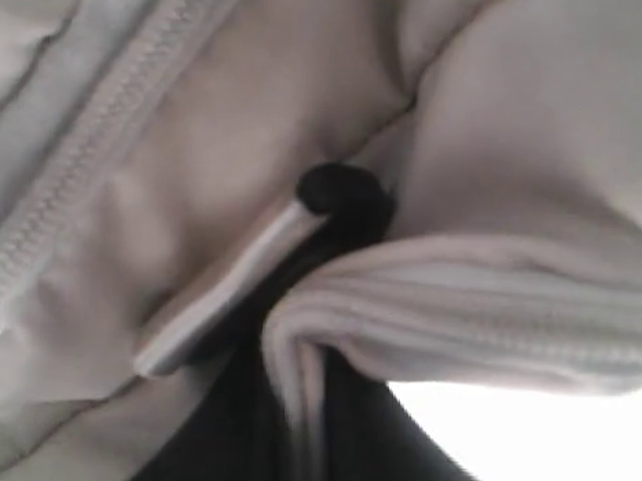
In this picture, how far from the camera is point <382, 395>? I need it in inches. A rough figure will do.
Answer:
about 4 inches
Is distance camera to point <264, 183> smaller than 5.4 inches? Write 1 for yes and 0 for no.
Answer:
1
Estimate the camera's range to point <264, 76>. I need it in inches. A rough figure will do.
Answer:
about 4 inches
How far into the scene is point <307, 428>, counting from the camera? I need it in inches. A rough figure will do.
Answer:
about 3 inches
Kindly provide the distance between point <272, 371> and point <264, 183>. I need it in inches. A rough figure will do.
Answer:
about 1 inch
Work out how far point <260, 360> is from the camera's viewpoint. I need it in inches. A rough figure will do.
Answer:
about 4 inches
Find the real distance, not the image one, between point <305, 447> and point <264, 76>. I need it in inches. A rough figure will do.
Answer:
about 2 inches
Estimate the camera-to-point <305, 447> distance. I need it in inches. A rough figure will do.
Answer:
about 3 inches
